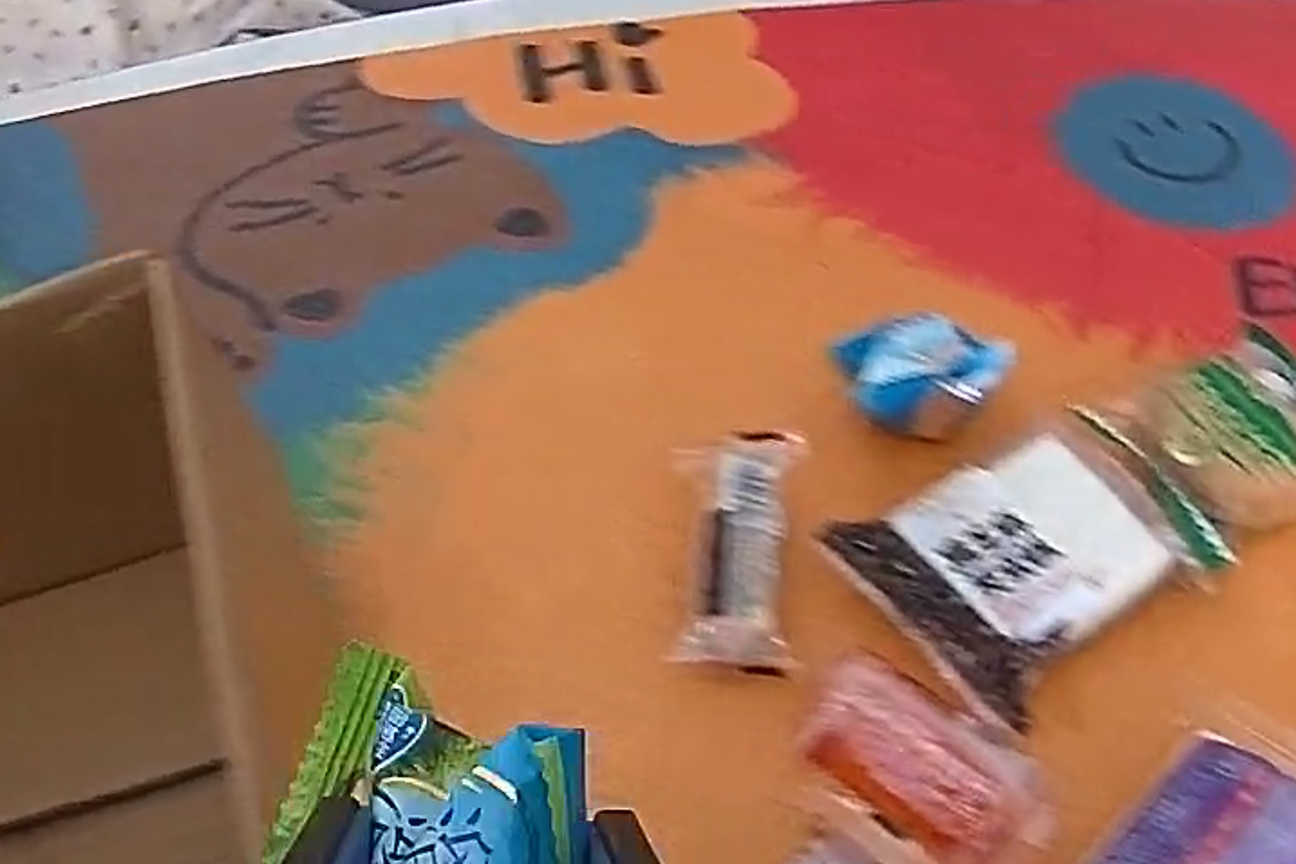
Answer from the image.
(1) What gripper opening do I need for the small blue candy packet at (920, 375)?
Options: 6.2 cm | 3.4 cm
Solution: 3.4 cm
(2) Not the pixel distance, the real one: how far is the cardboard box at (96, 718) from the purple wafer pack at (1231, 839)?
Options: 26.9 cm | 13.3 cm
Solution: 26.9 cm
